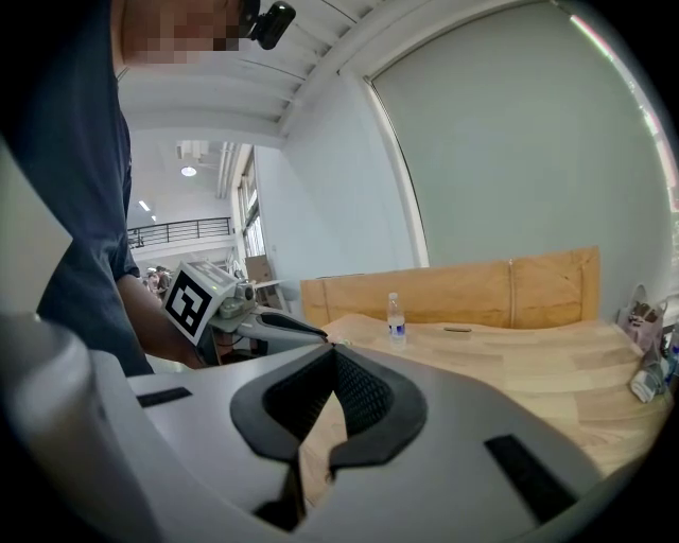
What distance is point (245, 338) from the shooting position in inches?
6.04

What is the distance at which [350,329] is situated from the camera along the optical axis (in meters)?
0.886

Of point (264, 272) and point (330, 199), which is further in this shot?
point (264, 272)

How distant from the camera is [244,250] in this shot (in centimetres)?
560.2

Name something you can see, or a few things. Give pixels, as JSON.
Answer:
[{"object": "wooden table", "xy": [530, 366]}, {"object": "water bottle", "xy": [397, 319]}]

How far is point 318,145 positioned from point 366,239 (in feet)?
3.407

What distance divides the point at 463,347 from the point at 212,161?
25.845ft

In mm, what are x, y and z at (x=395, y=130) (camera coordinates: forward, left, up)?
(909, -403, 988)

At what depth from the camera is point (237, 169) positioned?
4.780 metres

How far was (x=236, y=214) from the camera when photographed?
570.7 cm

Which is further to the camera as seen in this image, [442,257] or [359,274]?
[359,274]

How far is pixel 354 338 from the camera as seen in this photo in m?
0.760

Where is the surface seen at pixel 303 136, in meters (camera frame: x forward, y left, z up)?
(1.426, 0.379, 1.429)

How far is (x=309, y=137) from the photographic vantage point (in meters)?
1.363

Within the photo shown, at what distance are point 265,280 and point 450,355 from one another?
102.36 inches

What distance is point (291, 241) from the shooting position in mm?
1936

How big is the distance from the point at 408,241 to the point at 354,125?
3.134ft

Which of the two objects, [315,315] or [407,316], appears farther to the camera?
[315,315]
